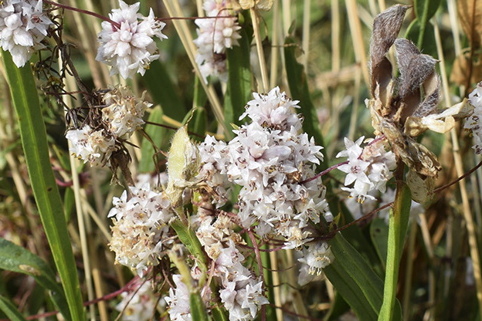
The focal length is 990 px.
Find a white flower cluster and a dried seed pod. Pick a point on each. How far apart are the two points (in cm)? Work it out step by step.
White flower cluster: at (263, 200), depth ≈ 13.1 cm
Dried seed pod: at (407, 99), depth ≈ 13.1 cm
Gap in the image plane ≈ 2.3 cm
Depth gap = 13.1 - 13.1 = 0.0 cm
Straight-line distance = √(gap in the image plane² + depth gap²) = √(2.3² + 0.0²) = 2.3 cm
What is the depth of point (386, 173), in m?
0.131
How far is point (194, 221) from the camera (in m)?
0.138
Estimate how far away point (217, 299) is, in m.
0.138
